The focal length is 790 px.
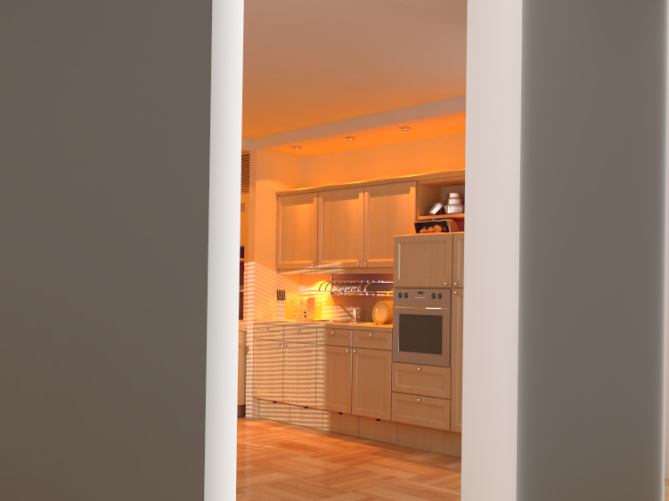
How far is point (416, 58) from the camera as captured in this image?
4.95m

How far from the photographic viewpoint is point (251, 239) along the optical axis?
770cm

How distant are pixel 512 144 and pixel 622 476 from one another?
1586 millimetres

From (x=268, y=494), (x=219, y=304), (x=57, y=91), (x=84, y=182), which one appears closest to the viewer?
(x=219, y=304)

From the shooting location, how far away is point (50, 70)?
2.76m

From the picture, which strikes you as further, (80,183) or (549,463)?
(549,463)

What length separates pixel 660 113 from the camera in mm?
3723

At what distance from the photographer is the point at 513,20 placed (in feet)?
9.66

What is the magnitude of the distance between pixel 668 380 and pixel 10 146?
4.35m

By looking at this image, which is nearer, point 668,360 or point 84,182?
point 84,182

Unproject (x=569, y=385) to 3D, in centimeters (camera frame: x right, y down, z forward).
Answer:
(94, 54, 310)

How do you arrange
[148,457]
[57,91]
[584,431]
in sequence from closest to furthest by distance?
[148,457] < [57,91] < [584,431]

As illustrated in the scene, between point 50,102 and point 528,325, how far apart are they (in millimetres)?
1871

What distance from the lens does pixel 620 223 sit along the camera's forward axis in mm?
3425

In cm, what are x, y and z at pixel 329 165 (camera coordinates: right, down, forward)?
(-5, -83, 783)

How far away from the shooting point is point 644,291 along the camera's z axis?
11.7ft

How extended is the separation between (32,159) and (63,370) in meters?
0.77

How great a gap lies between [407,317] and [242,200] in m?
2.41

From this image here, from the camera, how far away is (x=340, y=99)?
6.04 metres

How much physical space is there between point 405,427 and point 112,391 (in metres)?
4.22

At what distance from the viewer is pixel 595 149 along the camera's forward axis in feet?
10.8

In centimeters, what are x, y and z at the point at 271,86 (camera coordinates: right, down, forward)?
(-45, -117, 572)

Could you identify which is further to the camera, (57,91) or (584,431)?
(584,431)
